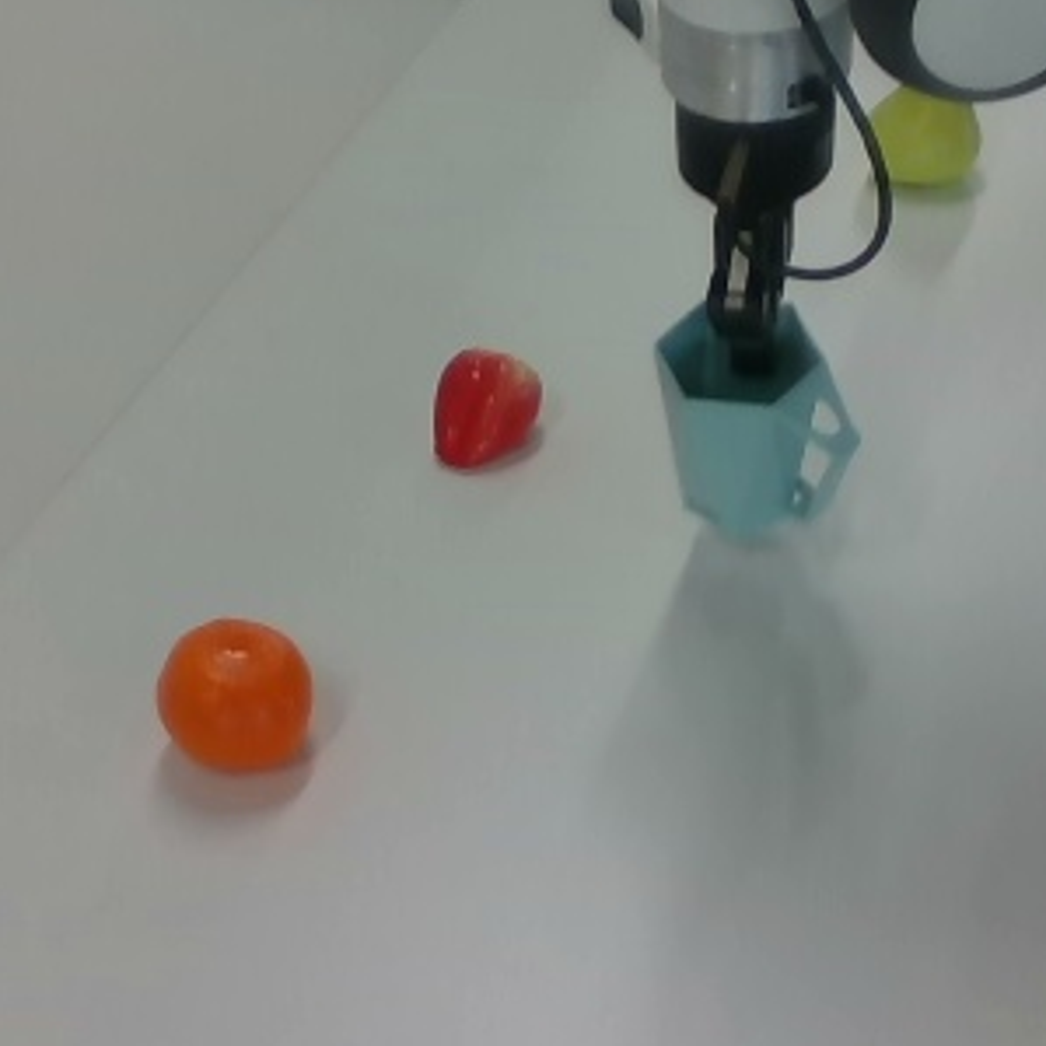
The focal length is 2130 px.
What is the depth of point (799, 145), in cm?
97.8
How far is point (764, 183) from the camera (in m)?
0.987
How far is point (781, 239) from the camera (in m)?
1.029
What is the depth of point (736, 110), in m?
0.954
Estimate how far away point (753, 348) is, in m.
1.087
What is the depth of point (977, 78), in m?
0.832
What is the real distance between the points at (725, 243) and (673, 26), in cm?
11.5
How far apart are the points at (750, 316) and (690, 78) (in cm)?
12.2
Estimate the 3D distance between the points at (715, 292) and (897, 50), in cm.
20.0
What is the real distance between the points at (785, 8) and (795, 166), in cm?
9.1
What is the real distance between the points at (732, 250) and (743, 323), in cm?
3.8
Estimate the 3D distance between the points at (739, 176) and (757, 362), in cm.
13.6
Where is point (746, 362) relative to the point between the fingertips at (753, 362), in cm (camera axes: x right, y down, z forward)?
-0.6, 0.1, -1.6
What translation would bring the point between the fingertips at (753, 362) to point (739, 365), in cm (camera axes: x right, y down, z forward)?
-1.0, 0.3, -1.6
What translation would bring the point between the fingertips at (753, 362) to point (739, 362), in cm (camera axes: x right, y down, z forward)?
-1.0, 0.1, -1.8
